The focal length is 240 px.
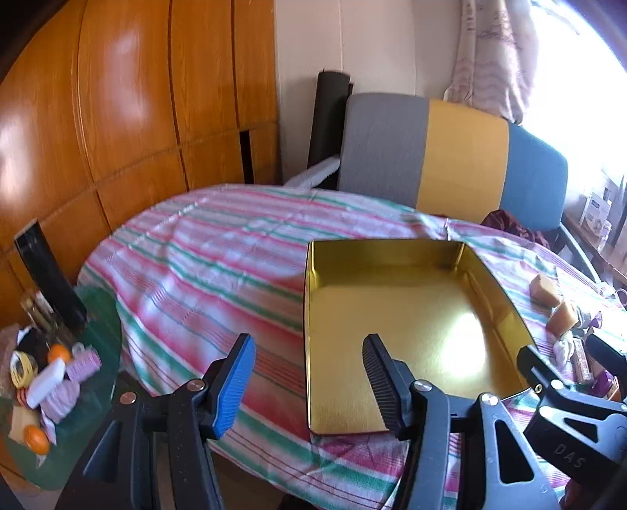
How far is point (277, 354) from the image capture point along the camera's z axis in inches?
10.61

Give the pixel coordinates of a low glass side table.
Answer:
[98,353]

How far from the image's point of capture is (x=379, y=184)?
0.983m

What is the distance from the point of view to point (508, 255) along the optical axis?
0.396m

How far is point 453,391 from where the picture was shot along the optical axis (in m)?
0.214

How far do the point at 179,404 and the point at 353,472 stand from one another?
0.188 metres

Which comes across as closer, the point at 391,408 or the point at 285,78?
the point at 391,408

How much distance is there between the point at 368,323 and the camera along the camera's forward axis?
0.299 metres

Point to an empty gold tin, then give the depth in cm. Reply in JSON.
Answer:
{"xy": [392, 251], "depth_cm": 37.1}

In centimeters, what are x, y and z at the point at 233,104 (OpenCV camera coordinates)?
(-35.9, -81.8, 91.3)

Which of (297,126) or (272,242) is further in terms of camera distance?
(297,126)

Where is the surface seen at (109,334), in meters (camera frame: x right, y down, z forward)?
(-0.330, 0.101, 0.290)

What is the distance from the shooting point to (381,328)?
11.48 inches

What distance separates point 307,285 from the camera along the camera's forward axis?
0.924 ft

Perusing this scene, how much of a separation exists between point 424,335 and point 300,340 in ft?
0.526

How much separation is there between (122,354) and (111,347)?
3.6 centimetres

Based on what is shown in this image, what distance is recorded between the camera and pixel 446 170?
815mm

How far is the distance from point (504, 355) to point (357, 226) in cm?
37.5

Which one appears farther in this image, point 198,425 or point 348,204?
point 348,204
